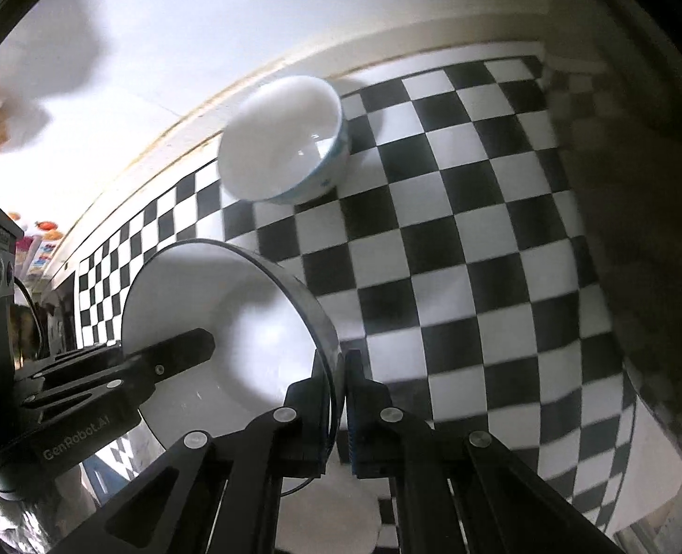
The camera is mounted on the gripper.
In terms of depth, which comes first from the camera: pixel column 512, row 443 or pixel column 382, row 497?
Pixel column 512, row 443.
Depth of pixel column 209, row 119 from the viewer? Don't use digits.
Twenty-eight centimetres.
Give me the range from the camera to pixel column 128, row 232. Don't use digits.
Thirty-eight centimetres.
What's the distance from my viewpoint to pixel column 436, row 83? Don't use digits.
Twenty-one centimetres.
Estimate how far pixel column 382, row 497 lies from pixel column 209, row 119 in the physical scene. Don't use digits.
Forty-five centimetres.
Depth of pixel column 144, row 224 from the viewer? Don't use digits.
Thirty-six centimetres.
